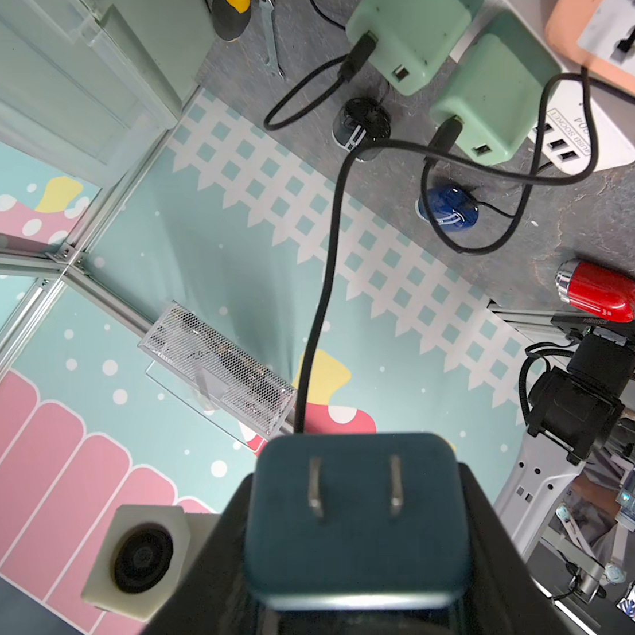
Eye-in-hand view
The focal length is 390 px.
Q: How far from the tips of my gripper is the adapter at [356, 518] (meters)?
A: 0.024
